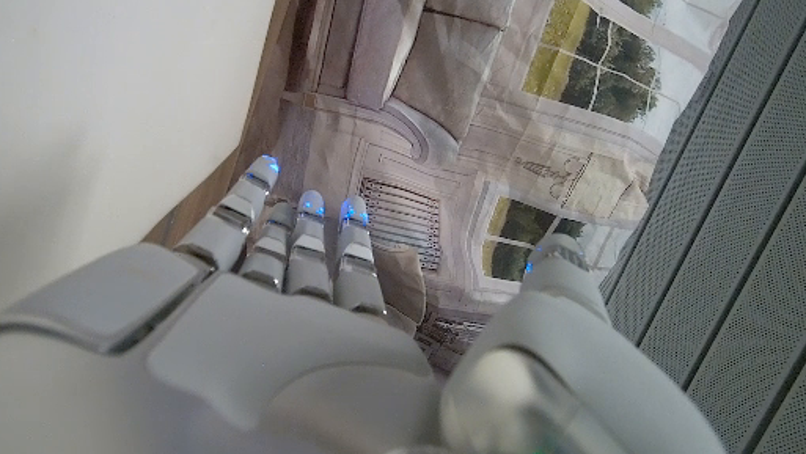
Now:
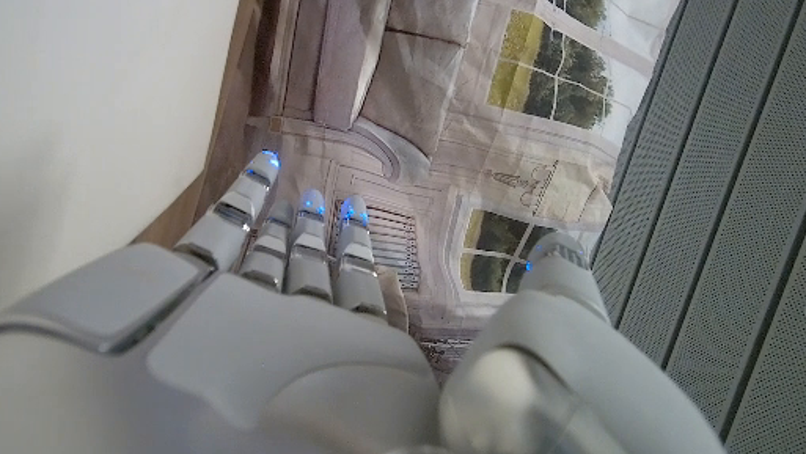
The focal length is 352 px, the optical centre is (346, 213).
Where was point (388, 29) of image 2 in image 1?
[427, 9]
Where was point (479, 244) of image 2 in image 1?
[504, 232]
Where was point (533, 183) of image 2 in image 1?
[564, 174]
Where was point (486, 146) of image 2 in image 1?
[518, 134]
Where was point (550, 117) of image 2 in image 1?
[588, 107]
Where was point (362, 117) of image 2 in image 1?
[394, 97]
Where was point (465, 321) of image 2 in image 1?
[482, 305]
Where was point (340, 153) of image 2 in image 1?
[370, 131]
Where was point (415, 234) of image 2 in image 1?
[439, 217]
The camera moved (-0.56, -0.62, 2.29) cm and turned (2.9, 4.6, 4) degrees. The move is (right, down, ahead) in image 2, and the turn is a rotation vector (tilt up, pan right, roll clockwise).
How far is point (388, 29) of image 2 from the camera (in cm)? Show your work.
In image 1: (427, 9)
Lens distortion: small, but non-square pixels can throw off triangulation
Depth by eye ≈ 61.9 cm
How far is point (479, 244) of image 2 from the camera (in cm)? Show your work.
In image 1: (504, 232)
Lens distortion: small
Without the rotation = (504, 232) rotated by (-2.9, -4.6, -4) degrees = (473, 239)
Disparity in x = 473 - 479 = -6 px, too small to triangulate
Depth by eye ≈ 72.3 cm
